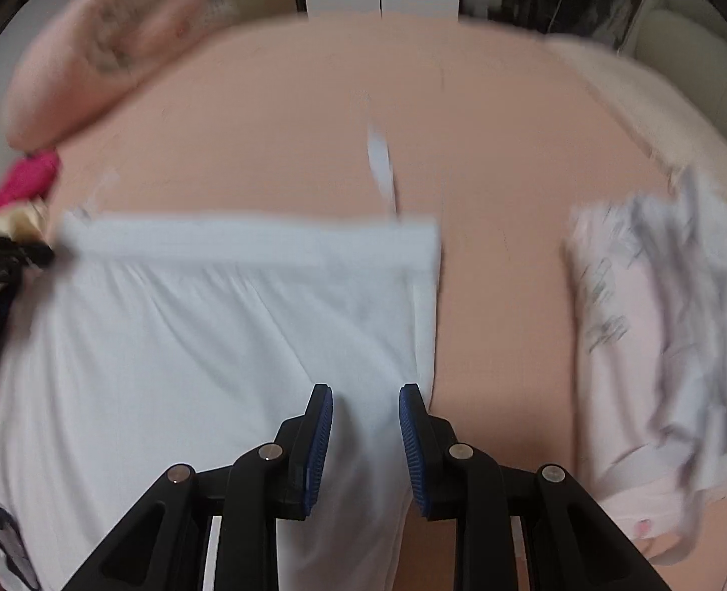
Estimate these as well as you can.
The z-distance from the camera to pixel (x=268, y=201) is 19.3 centimeters.
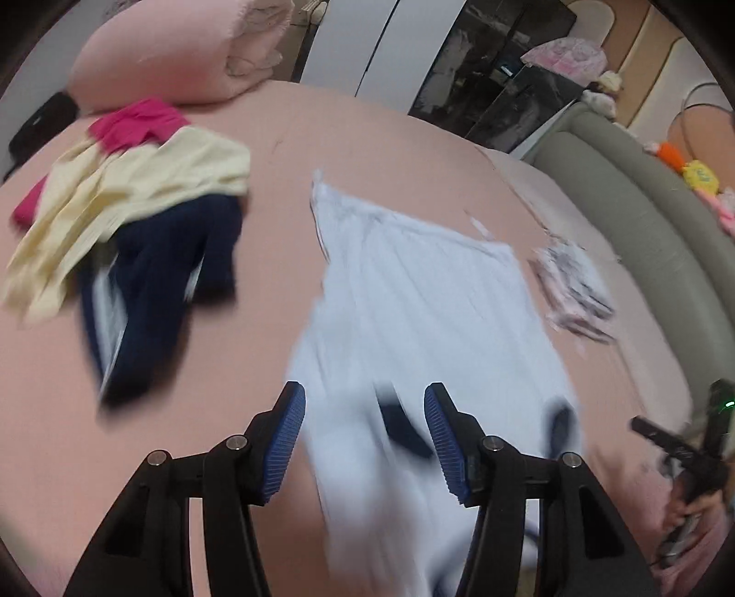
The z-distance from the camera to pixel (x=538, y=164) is 105.8 centimeters.
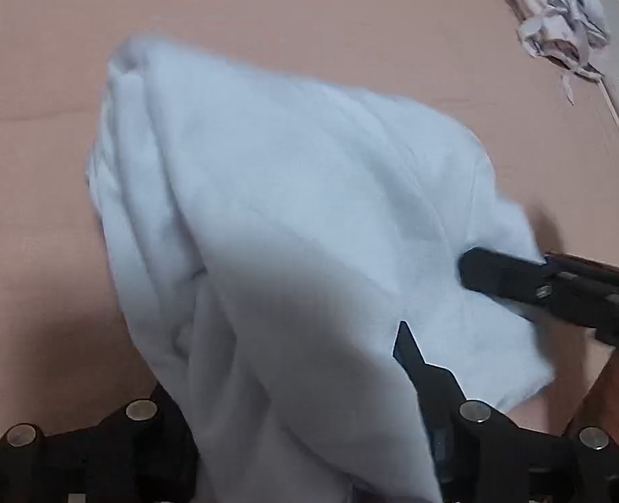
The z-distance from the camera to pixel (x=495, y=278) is 19.8 centimeters.
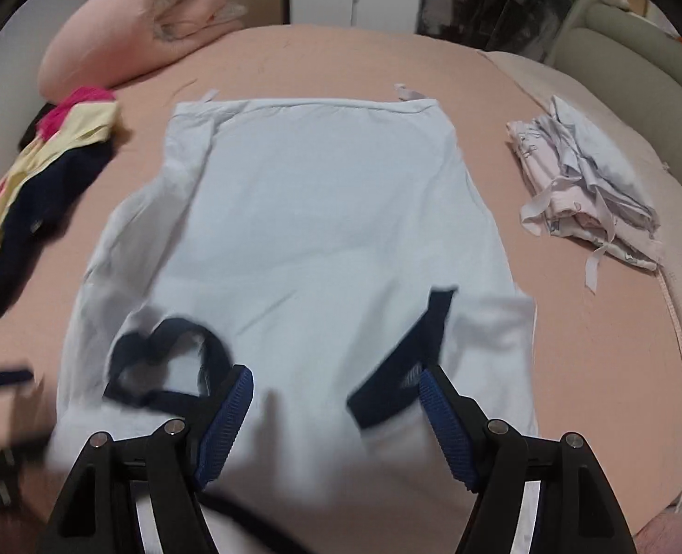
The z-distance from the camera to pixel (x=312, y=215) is 21.7 centimeters.
